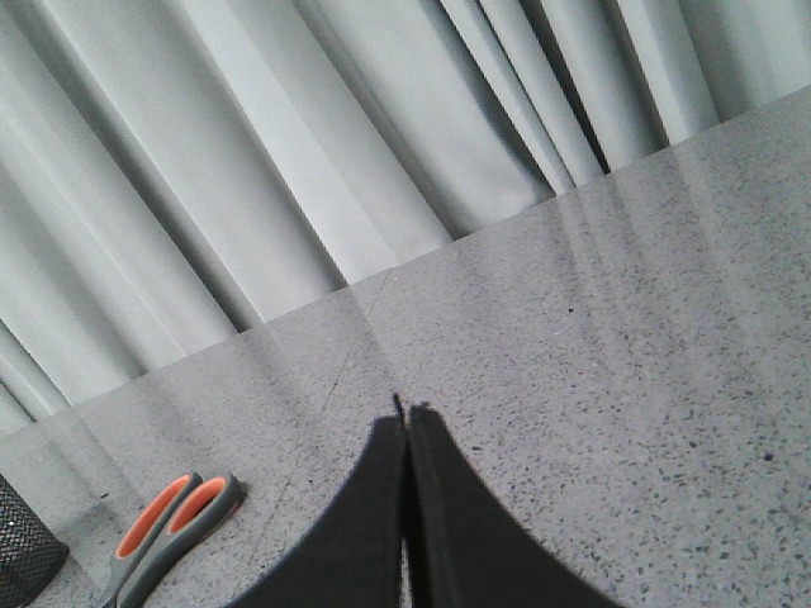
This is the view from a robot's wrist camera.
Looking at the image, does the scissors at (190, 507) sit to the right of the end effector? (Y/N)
N
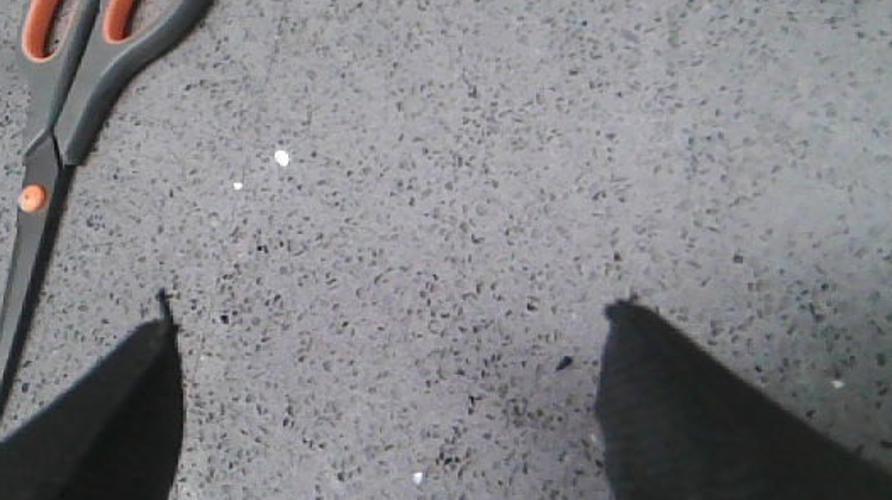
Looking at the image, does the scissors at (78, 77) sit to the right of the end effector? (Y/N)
N
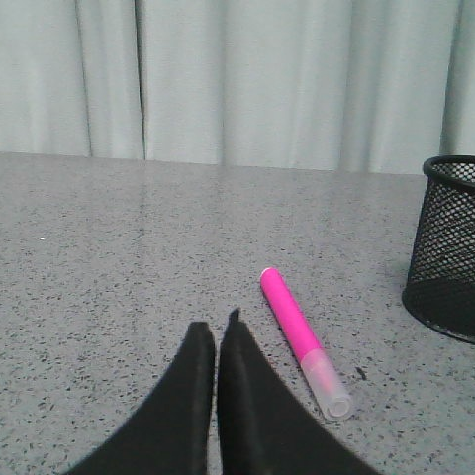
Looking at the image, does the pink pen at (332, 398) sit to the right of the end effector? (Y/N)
Y
